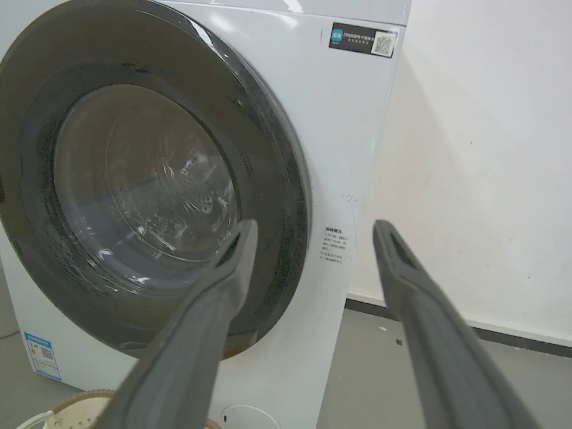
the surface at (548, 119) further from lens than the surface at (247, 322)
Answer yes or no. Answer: Yes
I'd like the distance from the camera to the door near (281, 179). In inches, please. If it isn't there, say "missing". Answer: I'd estimate 12.7 in.
